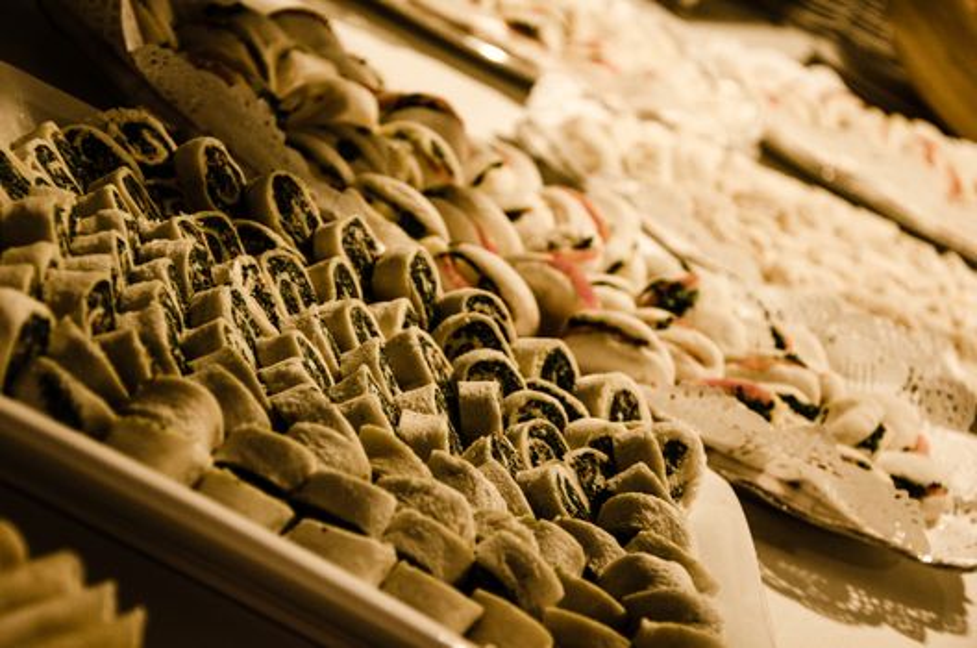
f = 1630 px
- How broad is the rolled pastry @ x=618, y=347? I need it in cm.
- Approx. 2.8 centimetres.
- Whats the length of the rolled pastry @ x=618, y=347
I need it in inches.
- Approx. 2.2 inches.
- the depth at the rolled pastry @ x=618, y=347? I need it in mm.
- Approx. 767 millimetres.
